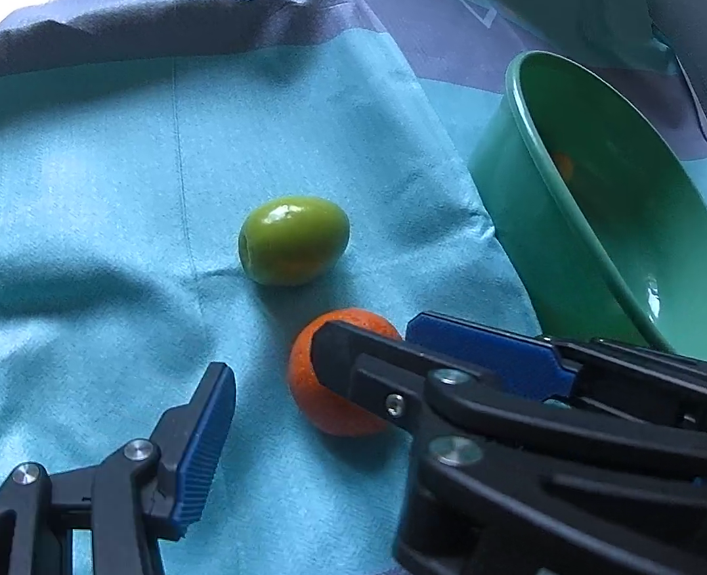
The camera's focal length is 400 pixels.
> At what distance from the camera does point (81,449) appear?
0.104 m.
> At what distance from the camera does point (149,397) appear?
0.121 m.
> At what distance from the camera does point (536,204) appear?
0.137 m.
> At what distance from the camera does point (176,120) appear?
0.166 m.
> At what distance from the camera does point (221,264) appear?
0.149 m.
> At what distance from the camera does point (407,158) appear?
0.174 m.
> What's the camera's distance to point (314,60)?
0.194 m.
